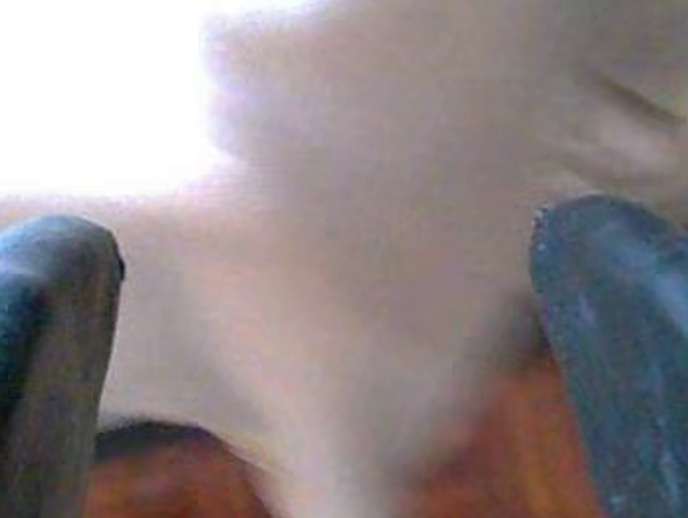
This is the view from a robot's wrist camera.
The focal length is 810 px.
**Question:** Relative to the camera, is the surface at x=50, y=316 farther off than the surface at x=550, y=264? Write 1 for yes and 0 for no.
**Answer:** 0

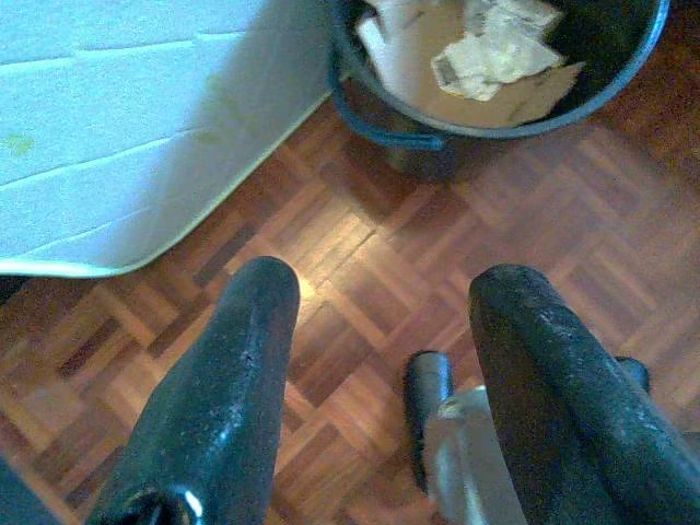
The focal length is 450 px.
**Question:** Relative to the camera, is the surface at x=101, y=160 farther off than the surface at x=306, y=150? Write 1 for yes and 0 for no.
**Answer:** 0

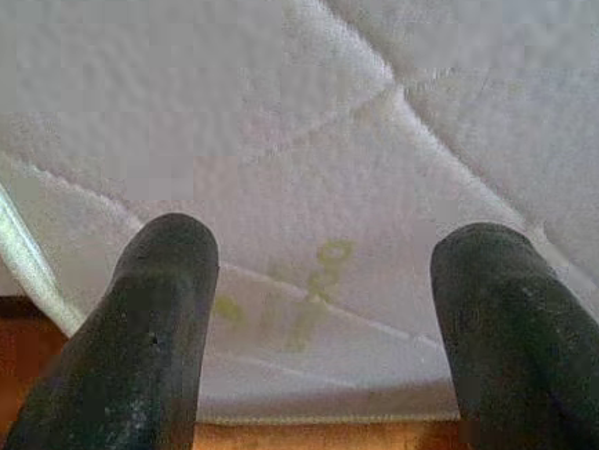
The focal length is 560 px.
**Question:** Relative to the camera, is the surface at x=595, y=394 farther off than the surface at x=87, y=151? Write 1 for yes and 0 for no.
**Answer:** 0

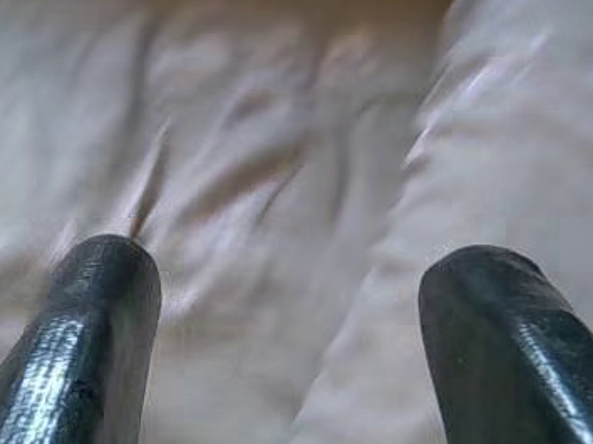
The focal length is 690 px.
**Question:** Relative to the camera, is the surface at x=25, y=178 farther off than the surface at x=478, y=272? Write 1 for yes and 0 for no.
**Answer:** 1

